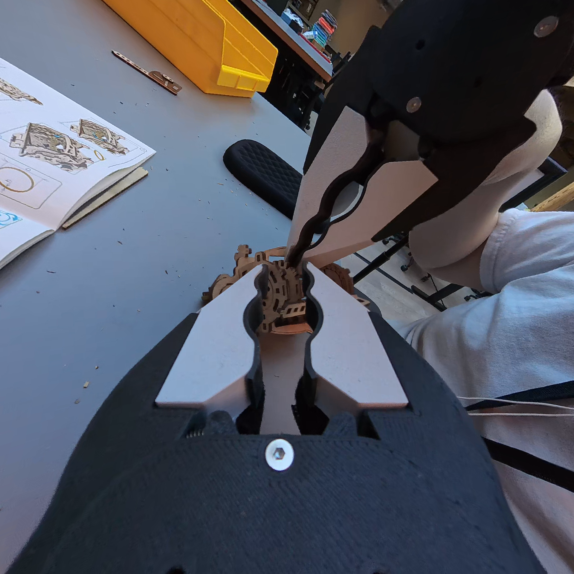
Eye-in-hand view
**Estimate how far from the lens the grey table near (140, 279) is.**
The camera sees the grey table near (140, 279) at a depth of 17.2 cm.

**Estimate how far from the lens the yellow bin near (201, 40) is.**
The camera sees the yellow bin near (201, 40) at a depth of 37.5 cm.

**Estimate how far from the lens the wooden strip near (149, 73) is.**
The camera sees the wooden strip near (149, 73) at a depth of 34.0 cm.

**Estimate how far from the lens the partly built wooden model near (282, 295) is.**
The camera sees the partly built wooden model near (282, 295) at a depth of 15.7 cm.

